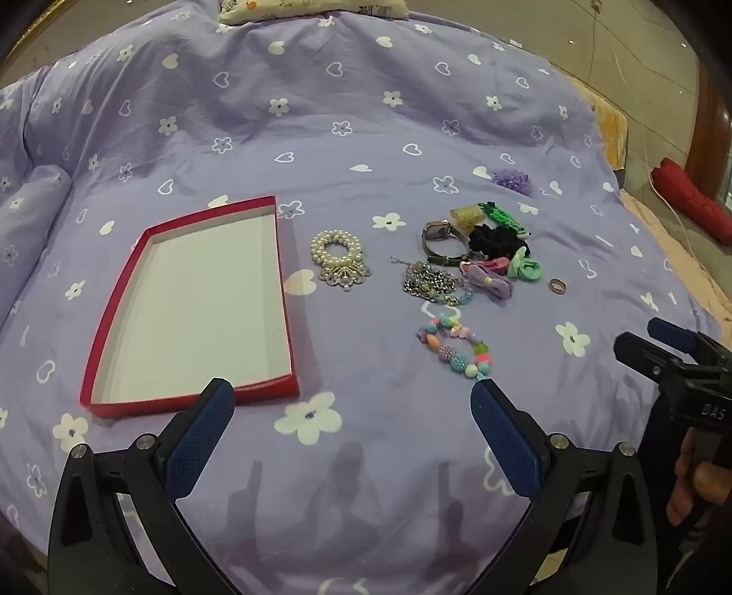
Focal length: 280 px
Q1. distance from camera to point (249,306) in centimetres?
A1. About 26.2 cm.

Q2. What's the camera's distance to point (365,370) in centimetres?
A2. About 20.3 cm.

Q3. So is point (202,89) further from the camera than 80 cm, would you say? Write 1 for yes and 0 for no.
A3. 0

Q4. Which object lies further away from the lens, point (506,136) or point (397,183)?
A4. Point (506,136).

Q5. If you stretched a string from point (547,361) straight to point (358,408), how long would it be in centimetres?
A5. About 16.3 cm.

